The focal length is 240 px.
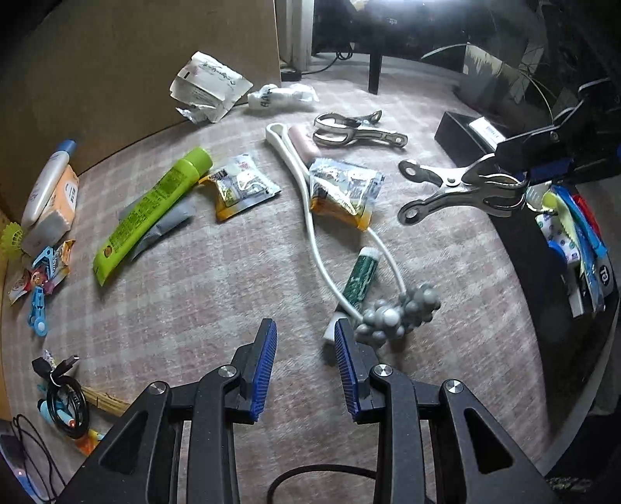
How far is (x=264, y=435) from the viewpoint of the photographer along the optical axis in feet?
0.40

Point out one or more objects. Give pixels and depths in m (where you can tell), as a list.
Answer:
- brown board (136, 70)
- lime tube (155, 209): 0.171 m
- green tube (361, 275): 0.158 m
- black storage box (559, 295)

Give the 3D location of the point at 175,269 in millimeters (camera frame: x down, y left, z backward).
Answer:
(5, 103, -167)

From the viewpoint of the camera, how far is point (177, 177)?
181 millimetres

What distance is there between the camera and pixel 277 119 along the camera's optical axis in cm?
25.3

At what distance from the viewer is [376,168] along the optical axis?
0.721 feet

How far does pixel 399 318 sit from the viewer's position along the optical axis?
12.4 cm

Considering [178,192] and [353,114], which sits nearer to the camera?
[178,192]

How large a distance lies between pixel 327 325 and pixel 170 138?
292mm

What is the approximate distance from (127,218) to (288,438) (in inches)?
8.75

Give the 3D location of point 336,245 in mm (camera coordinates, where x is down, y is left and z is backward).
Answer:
(-14, -22, -181)

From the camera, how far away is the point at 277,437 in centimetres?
12.1

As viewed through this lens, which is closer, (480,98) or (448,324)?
(448,324)

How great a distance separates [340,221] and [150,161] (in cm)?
23.5

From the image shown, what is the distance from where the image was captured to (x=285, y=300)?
0.530 feet

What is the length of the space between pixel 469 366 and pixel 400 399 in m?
0.13

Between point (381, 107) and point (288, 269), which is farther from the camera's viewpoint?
point (381, 107)

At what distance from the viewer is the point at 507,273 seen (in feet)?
0.58
